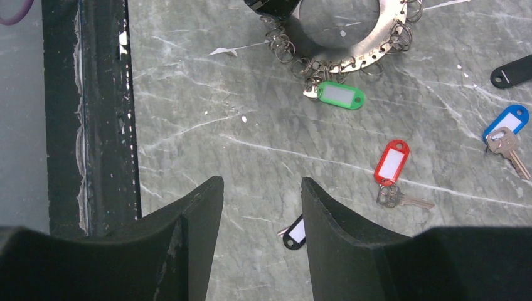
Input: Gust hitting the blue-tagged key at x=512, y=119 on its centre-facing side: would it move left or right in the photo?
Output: right
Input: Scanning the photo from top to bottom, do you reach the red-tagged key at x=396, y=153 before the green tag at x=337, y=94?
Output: no
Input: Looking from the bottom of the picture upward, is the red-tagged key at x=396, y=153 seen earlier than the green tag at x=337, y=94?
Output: yes
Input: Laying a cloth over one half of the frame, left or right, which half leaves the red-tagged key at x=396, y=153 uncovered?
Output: left
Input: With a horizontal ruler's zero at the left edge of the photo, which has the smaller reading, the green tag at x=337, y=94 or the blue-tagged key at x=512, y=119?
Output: the green tag
